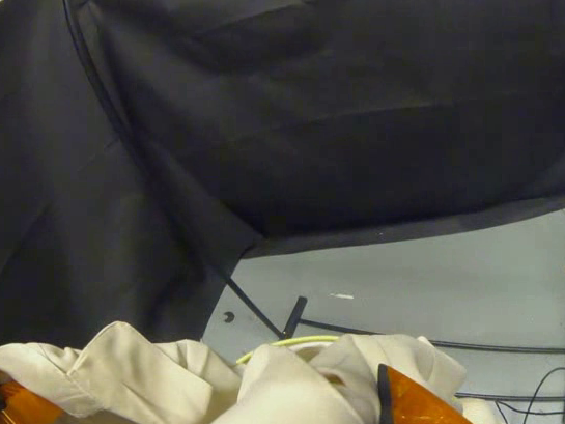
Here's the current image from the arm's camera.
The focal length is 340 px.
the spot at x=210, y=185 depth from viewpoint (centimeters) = 118
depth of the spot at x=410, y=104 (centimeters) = 79
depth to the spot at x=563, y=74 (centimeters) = 57
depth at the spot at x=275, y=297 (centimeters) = 130
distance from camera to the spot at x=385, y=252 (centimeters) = 120
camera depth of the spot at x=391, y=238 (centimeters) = 120
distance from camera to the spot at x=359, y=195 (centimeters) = 110
